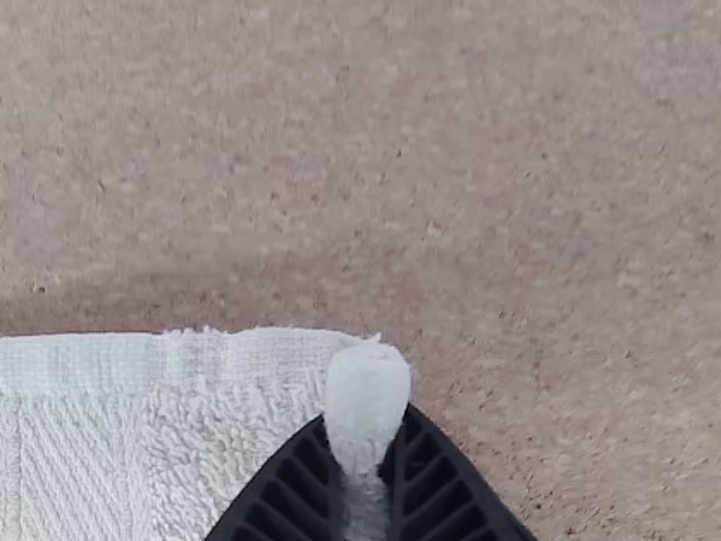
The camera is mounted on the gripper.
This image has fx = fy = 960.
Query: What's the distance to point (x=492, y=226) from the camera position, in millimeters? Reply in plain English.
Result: The camera sees point (x=492, y=226) at a depth of 143 mm.
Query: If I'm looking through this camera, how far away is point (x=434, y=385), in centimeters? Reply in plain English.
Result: Relative to the camera, point (x=434, y=385) sits at a depth of 13.9 cm.
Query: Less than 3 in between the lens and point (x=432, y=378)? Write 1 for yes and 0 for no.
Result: 0
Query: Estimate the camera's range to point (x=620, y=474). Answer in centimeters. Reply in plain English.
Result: Point (x=620, y=474) has a depth from the camera of 13.6 cm.
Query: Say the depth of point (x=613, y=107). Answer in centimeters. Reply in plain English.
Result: Point (x=613, y=107) is at a depth of 14.6 cm.
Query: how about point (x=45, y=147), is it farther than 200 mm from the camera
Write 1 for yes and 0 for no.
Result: 0
